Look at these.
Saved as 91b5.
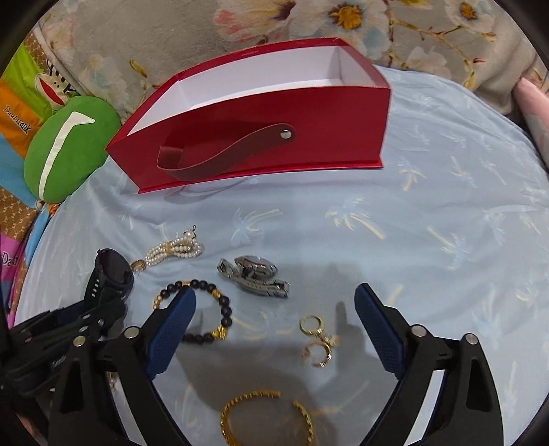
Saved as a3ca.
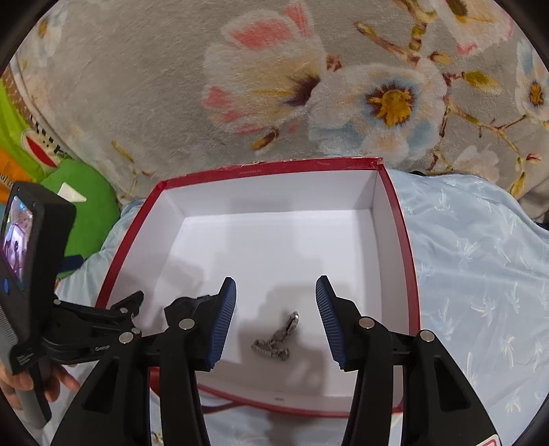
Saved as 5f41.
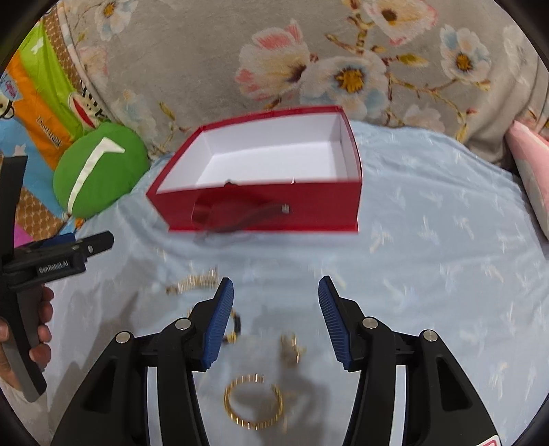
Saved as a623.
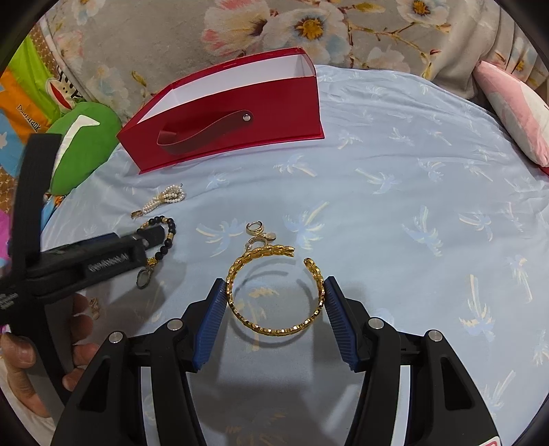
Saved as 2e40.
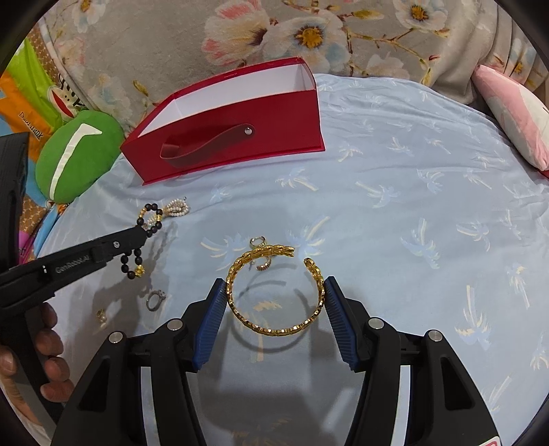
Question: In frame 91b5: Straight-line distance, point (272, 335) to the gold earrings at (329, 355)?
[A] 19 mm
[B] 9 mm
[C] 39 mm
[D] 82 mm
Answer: [C]

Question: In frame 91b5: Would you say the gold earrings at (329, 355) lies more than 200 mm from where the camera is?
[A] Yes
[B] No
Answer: [B]

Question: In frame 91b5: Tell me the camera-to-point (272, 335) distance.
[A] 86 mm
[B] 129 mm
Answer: [B]

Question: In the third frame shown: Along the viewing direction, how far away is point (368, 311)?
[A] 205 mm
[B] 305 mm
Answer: [A]

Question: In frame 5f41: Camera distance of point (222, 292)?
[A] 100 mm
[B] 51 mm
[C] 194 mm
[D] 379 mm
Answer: [A]

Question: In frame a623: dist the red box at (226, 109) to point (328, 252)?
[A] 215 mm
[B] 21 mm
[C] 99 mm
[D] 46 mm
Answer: [A]

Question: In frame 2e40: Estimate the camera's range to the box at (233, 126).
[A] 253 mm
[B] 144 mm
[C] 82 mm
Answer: [A]

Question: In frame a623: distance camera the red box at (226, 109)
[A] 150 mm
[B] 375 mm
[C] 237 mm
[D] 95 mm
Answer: [C]

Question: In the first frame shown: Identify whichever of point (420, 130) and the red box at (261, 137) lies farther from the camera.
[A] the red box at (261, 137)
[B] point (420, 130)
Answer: [B]

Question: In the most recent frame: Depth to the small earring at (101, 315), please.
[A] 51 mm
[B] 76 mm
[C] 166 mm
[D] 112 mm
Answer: [C]

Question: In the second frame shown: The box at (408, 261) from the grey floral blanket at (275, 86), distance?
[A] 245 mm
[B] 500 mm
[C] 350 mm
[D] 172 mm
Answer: [A]

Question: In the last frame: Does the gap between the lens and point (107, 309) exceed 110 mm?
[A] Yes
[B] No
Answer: [A]

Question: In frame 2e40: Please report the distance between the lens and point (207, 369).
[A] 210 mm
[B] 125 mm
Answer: [B]

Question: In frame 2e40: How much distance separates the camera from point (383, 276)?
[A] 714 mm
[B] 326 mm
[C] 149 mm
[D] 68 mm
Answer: [C]

